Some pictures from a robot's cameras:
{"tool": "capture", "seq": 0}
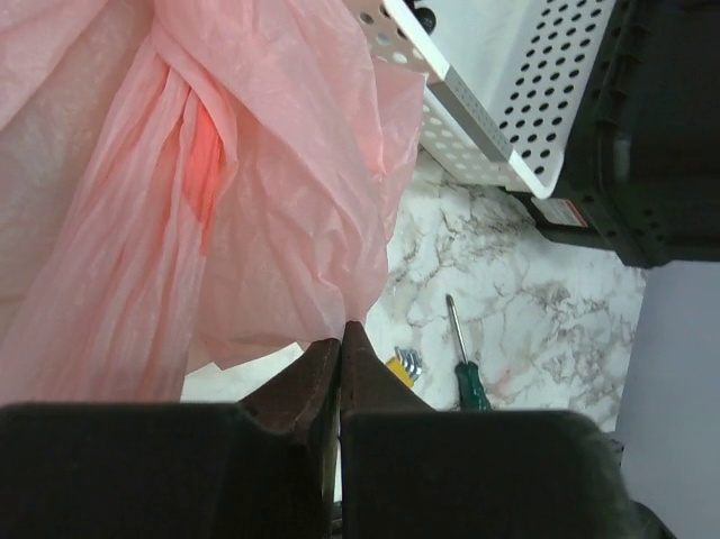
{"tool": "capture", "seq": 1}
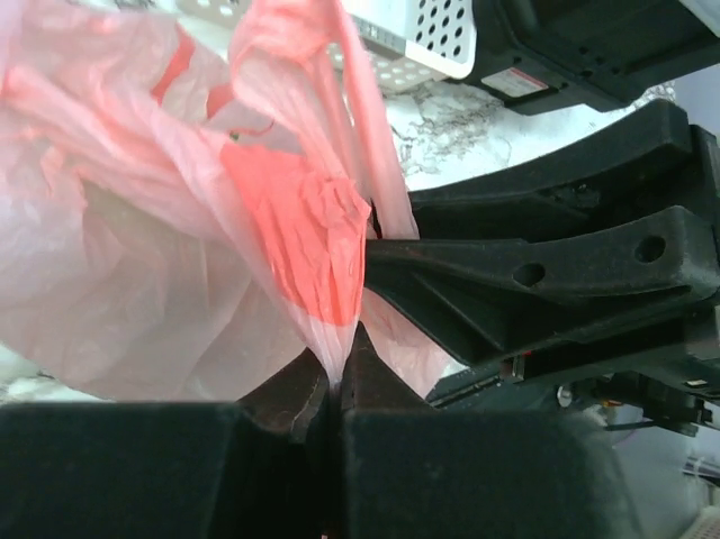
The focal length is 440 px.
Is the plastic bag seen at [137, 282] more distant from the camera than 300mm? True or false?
False.
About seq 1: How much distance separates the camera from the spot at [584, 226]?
153mm.
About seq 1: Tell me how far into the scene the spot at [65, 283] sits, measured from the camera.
189mm.
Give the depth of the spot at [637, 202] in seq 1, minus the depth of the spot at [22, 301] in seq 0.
-55mm.
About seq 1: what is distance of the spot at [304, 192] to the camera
117mm.
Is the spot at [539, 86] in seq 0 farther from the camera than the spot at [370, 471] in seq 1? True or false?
True.
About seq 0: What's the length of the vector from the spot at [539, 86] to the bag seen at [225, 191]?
308mm.
